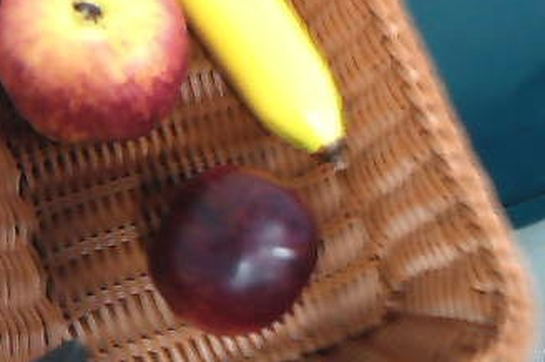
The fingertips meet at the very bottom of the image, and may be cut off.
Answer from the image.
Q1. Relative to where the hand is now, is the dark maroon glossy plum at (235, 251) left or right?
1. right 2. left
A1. 2

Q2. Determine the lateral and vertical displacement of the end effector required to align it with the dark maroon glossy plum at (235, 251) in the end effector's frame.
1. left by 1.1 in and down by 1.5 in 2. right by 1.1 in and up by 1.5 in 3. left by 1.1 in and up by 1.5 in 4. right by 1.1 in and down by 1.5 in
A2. 1

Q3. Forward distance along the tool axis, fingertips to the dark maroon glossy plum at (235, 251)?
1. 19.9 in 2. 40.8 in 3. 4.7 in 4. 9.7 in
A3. 3

